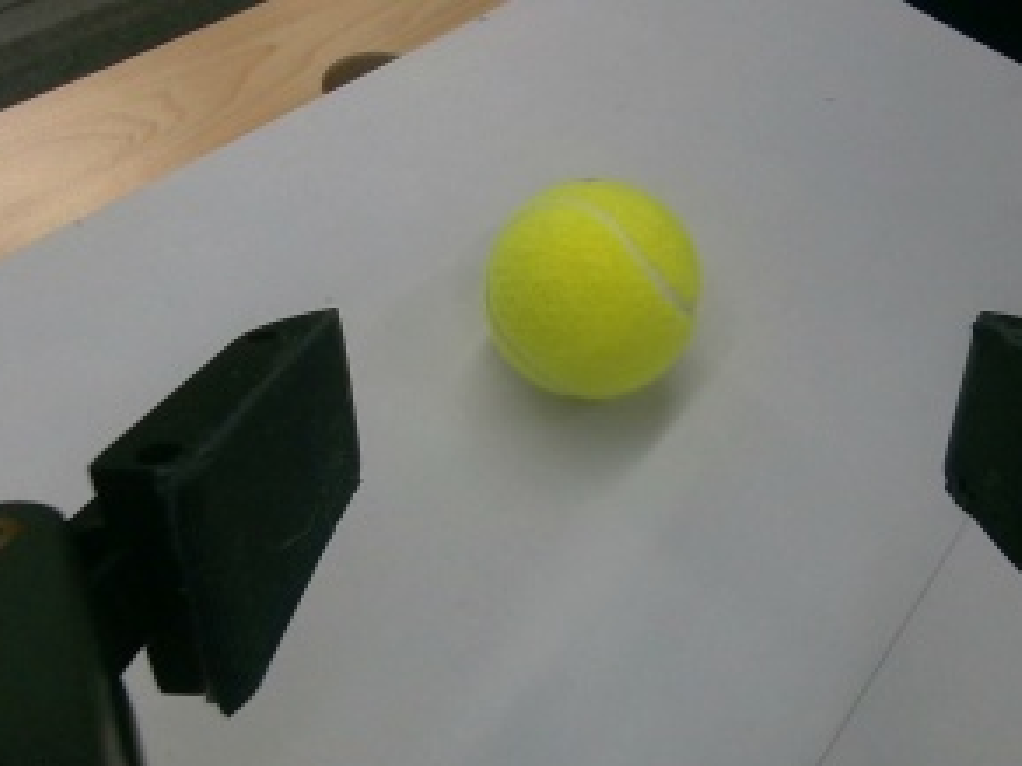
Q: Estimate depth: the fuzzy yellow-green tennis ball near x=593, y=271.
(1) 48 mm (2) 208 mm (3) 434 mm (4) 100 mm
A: 2
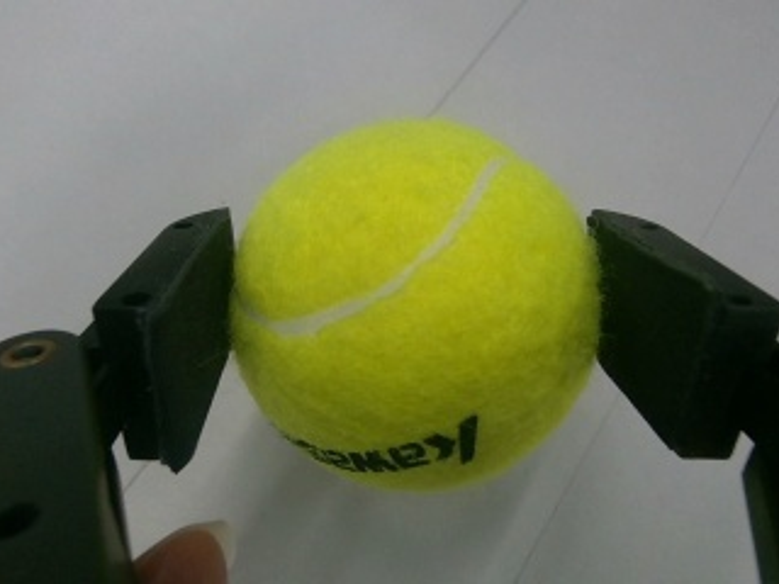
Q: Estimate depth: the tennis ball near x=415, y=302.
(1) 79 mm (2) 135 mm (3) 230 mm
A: 1
